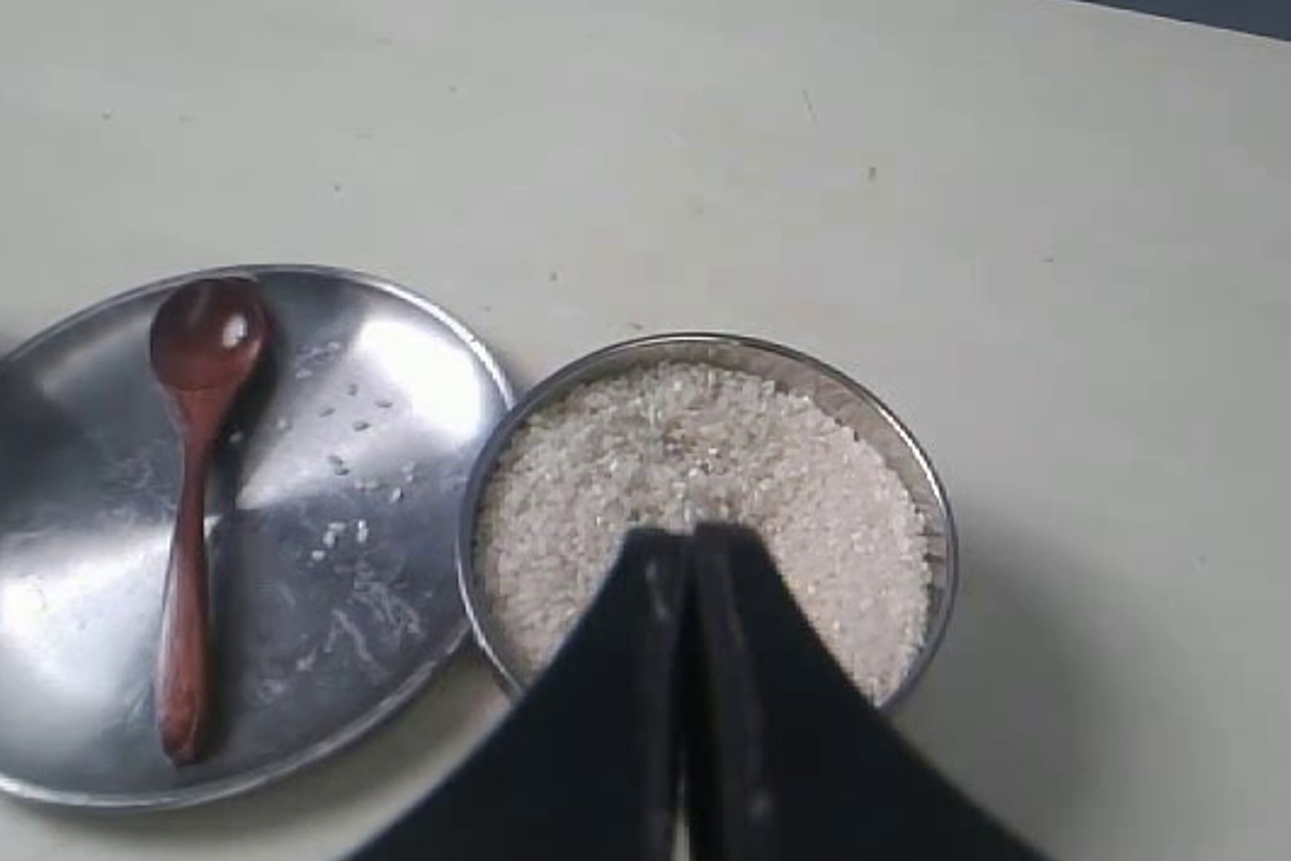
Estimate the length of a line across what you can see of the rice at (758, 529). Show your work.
Physical size ≈ 12.6 cm
Opposite edges: (482, 504), (924, 544)
Size in the image = √((924 − 482)² + (544 − 504)²) = 444 px
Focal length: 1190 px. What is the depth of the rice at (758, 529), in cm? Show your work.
Depth = focal length × physical size ÷ size in the image = 1190 × 12.6 ÷ 444 = 33.8 cm
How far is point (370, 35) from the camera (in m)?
0.592
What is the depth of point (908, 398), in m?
0.452
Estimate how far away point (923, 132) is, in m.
0.564
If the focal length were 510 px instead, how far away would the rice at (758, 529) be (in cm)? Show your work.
Depth = focal length × physical size ÷ size in the image = 510 × 12.6 ÷ 444 = 14.5 cm
